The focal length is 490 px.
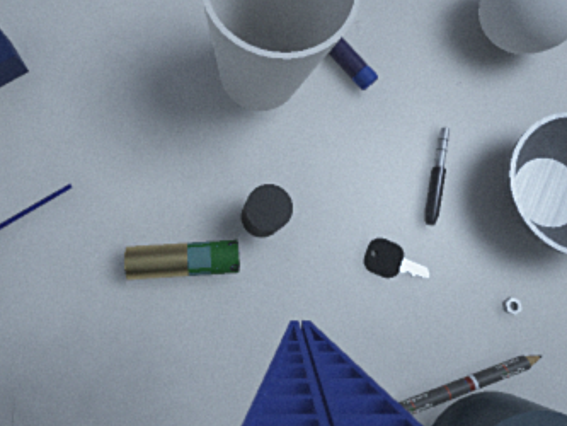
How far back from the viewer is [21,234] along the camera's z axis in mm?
301

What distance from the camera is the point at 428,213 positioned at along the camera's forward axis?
0.336 m

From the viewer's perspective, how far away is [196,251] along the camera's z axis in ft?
0.974

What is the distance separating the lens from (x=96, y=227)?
0.309 m

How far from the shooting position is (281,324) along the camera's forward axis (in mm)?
319

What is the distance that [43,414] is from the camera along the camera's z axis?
11.41 inches

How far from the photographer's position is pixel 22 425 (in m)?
0.287

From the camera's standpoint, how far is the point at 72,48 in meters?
0.322

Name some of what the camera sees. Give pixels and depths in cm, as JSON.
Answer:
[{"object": "plug", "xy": [436, 179], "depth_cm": 33.9}, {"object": "pen", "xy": [469, 384], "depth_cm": 32.3}, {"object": "battery", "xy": [181, 259], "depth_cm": 29.4}, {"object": "cylinder", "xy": [266, 210], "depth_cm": 28.5}, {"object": "cup", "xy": [276, 4], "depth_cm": 30.4}, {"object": "key", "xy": [390, 259], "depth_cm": 33.2}]
